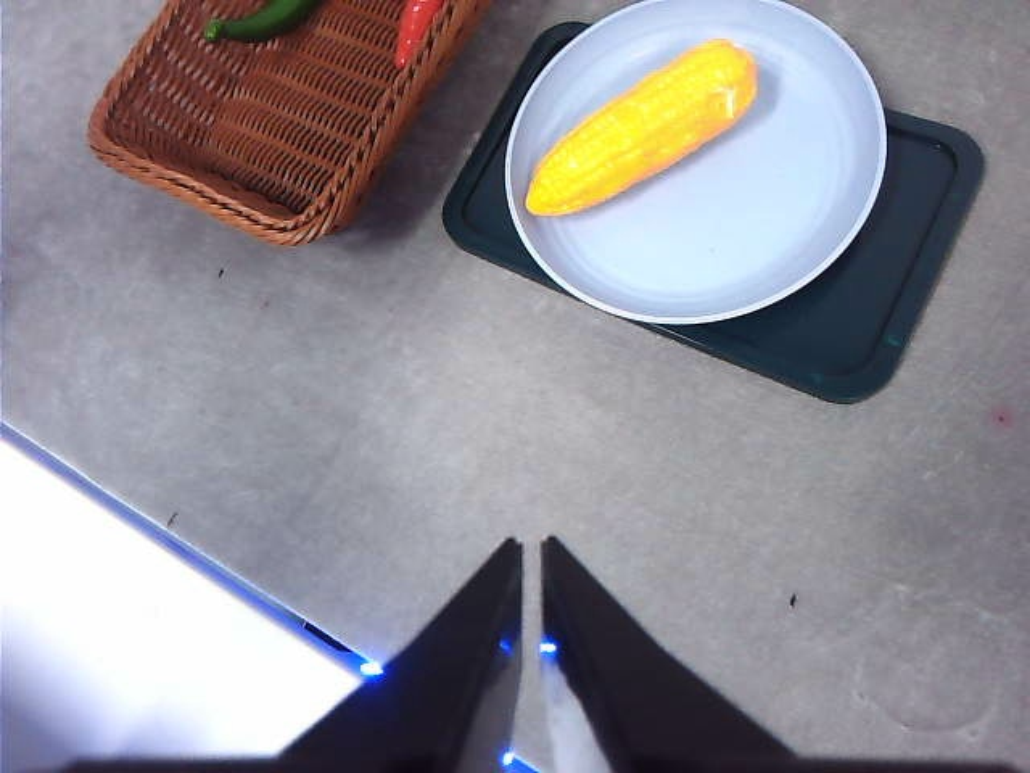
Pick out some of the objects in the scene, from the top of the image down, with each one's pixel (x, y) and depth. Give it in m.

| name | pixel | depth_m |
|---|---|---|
| yellow corn cob | [686, 103] | 0.377 |
| brown wicker basket | [282, 140] | 0.479 |
| white plate | [758, 211] | 0.397 |
| black tray | [845, 334] | 0.371 |

